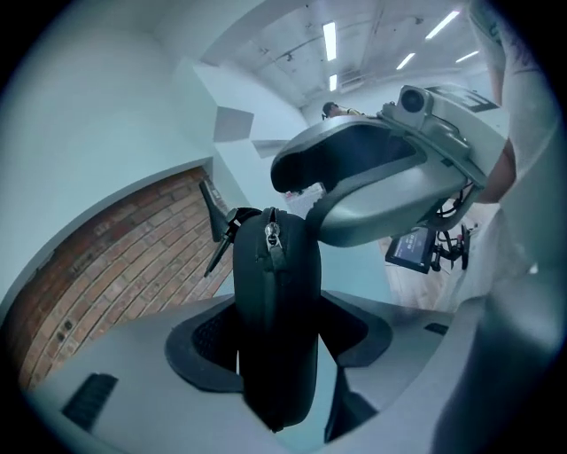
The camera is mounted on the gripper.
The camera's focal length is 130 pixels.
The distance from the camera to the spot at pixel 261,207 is 94.8 cm.
